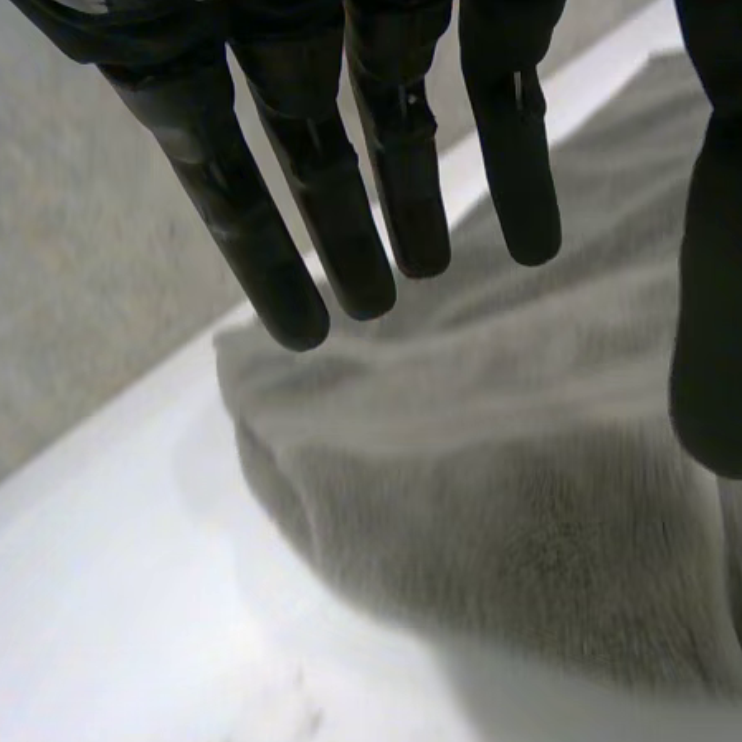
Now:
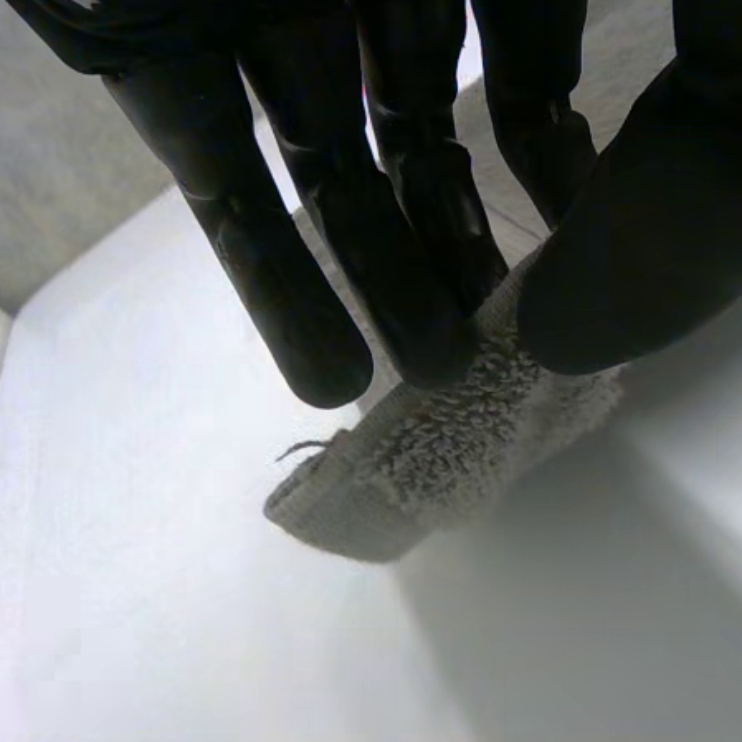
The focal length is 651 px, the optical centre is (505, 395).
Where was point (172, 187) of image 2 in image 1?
[127, 389]
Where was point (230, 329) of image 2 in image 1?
[114, 574]
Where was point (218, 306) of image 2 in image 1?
[114, 542]
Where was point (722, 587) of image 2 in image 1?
out of view
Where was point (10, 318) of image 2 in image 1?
out of view
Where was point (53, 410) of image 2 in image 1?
out of view
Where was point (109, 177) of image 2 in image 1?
[66, 383]
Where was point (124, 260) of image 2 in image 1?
[63, 469]
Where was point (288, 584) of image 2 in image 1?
out of view
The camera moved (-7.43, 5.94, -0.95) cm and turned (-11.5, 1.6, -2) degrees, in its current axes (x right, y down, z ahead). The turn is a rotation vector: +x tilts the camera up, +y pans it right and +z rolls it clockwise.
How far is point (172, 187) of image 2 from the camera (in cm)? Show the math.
Same point in image 1: (127, 389)
Lens distortion: small
With the camera's turn undone = (127, 389) rotated by (11.5, -1.6, 2) degrees = (95, 241)
Parallax in x = 95 − 172 = -77 px
Pixels from centre = 95 − 505 = -410 px
Depth = (focal length × move right − pixels from centre × move ahead) ÷ parallax = (651 × (-7.43) − (-410) × (-0.95)) ÷ (-77) = (-4836.93 − 389.5) ÷ (-77) = -5226.43 ÷ (-77) = 67.9 cm
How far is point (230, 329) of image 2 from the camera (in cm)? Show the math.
Same point in image 1: (114, 574)
Lens distortion: small
With the camera's turn undone = (114, 574) rotated by (11.5, -1.6, 2) degrees = (98, 427)
Parallax in x = 98 − 230 = -132 px
Pixels from centre = 98 − 505 = -407 px
Depth = (focal length × move right − pixels from centre × move ahead) ÷ parallax = (651 × (-7.43) − (-407) × (-0.95)) ÷ (-132) = (-4836.93 − 386.65) ÷ (-132) = -5223.58 ÷ (-132) = 39.6 cm
